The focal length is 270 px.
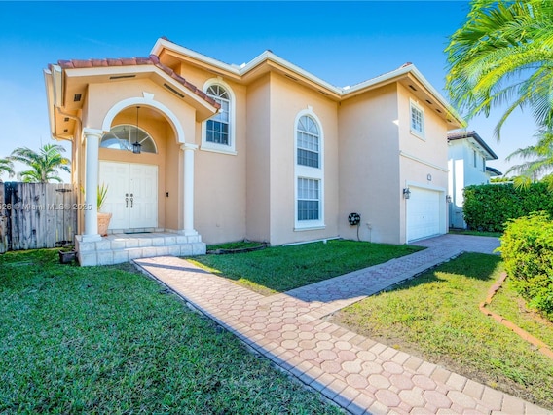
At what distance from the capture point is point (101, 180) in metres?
8.97

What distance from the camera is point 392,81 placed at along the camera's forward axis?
10.8 m

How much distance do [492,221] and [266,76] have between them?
50.4ft

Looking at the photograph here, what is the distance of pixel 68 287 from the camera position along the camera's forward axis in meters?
5.15

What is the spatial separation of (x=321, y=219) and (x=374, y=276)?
5897mm

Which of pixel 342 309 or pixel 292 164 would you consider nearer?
pixel 342 309

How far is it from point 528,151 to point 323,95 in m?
8.59

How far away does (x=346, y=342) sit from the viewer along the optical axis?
336 centimetres

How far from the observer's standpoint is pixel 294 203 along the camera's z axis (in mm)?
10963

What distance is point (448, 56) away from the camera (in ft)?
21.1

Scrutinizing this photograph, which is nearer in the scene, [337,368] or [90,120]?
[337,368]

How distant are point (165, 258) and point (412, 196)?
1045 cm

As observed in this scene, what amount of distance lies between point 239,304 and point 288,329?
118cm

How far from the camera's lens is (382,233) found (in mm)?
11481

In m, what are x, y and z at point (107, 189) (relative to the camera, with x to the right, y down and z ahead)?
(-5.48, -0.59, 8.93)

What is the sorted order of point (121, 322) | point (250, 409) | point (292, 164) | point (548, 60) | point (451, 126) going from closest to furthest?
point (250, 409), point (121, 322), point (548, 60), point (292, 164), point (451, 126)

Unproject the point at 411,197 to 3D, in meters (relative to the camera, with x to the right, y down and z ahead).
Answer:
(6.01, -0.46, 12.13)

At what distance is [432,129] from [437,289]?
12002 mm

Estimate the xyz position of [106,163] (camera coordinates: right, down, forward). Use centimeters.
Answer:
(-561, -147, 909)

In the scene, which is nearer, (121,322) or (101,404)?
(101,404)

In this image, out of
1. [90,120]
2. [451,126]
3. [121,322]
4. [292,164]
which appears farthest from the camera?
[451,126]

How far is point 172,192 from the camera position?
9.65 metres

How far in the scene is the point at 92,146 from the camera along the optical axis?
7052 mm
